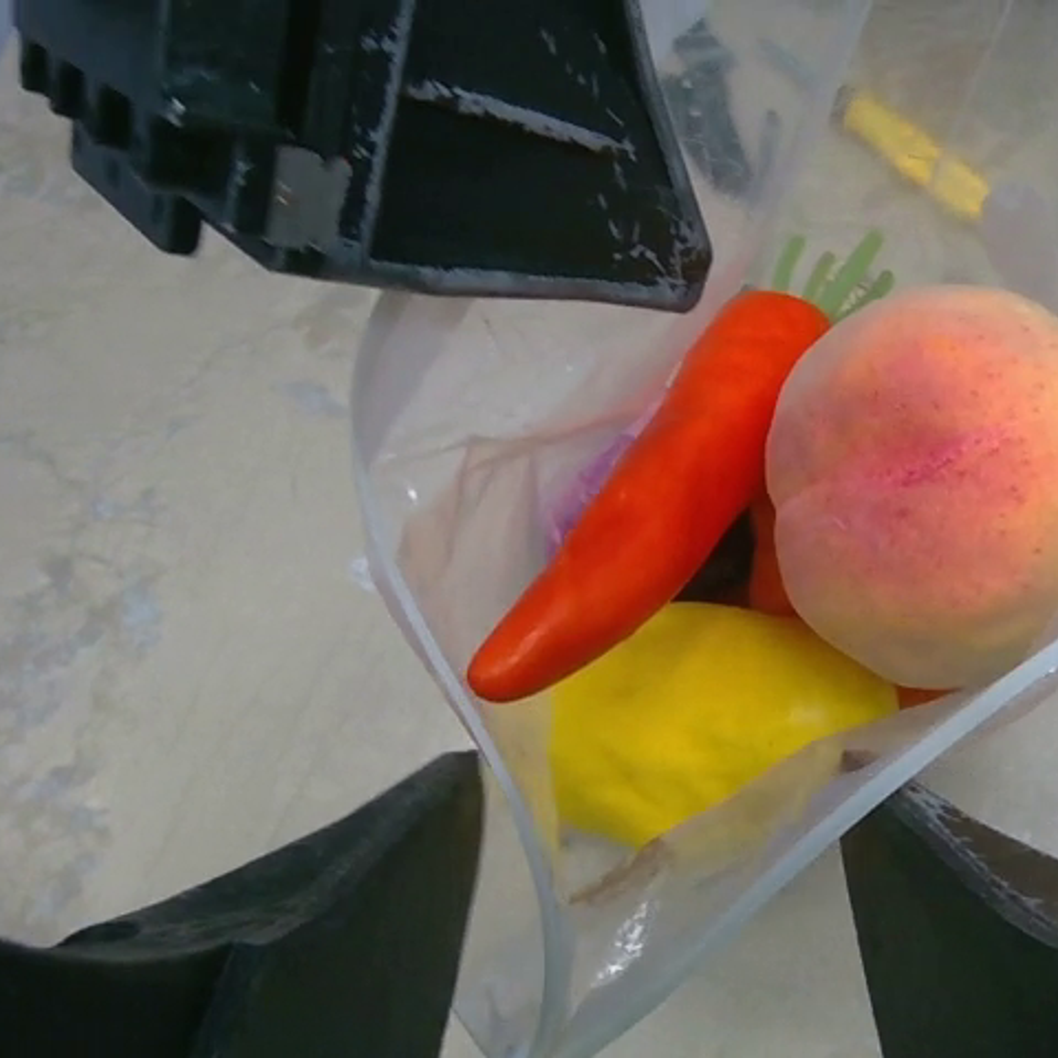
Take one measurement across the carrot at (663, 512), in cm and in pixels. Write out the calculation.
True size ≈ 2.5 cm
Opposite edges: (612, 475), (714, 548)
Apparent size = √((714 − 612)² + (548 − 475)²) = 125 px
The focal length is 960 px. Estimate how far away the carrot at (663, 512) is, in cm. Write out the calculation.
Distance from the camera = focal length × true size ÷ apparent size = 960 × 2.5 ÷ 125 = 19.2 cm
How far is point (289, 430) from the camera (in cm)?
43.7
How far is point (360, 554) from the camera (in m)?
0.41
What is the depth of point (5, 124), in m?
0.56
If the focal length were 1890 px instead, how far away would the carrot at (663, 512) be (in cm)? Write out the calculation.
Distance from the camera = focal length × true size ÷ apparent size = 1890 × 2.5 ÷ 125 = 37.8 cm
